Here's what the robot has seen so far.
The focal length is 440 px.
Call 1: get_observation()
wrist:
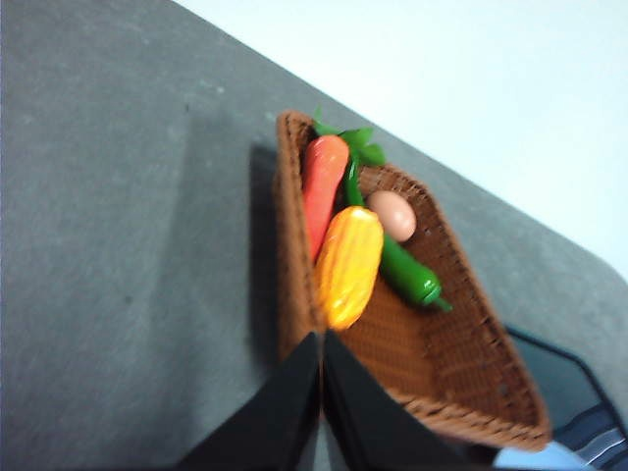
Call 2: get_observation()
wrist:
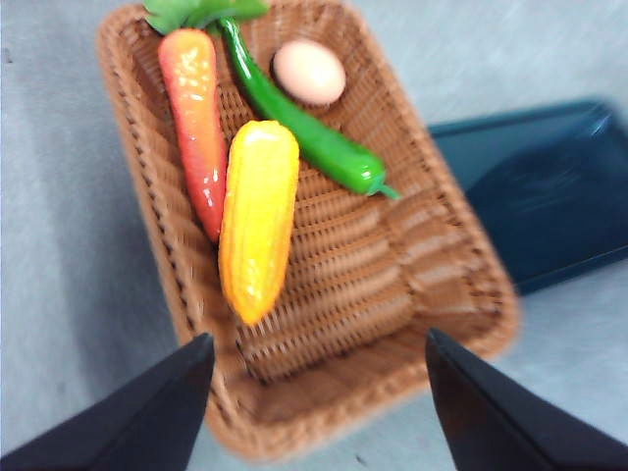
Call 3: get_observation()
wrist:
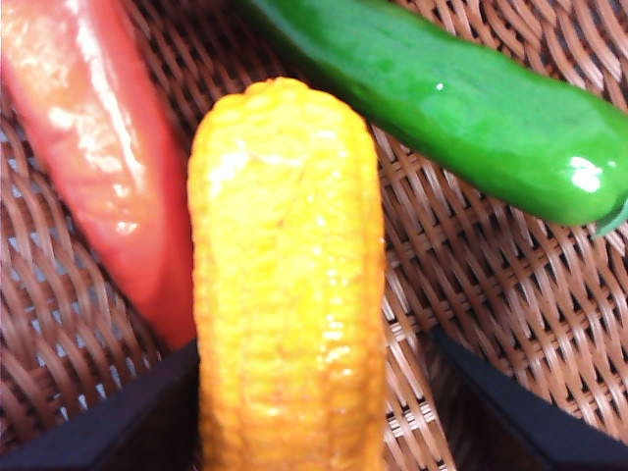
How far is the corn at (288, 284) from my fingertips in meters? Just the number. 0.038
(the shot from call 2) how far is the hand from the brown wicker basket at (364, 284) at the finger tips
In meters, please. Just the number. 0.202
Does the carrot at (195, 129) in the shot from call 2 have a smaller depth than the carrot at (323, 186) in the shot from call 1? yes
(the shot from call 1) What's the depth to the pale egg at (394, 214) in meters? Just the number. 0.448
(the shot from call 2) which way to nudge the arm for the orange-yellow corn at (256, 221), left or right left
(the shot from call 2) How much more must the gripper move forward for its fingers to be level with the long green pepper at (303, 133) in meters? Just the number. 0.235
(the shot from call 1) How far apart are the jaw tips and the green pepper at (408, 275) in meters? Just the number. 0.273
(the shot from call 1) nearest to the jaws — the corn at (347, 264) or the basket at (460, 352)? corn
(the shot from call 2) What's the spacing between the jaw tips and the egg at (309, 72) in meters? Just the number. 0.274
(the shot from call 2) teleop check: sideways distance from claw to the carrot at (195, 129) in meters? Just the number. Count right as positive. -0.083
